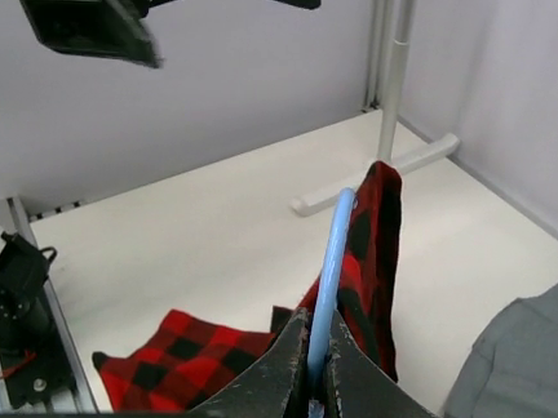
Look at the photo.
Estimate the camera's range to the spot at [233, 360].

~60.8 cm

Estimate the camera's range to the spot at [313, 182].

~90.0 cm

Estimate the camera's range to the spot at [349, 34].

~102.2 cm

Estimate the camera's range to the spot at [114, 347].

~65.1 cm

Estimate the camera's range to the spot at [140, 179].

~97.9 cm

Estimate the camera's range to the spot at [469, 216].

~82.6 cm

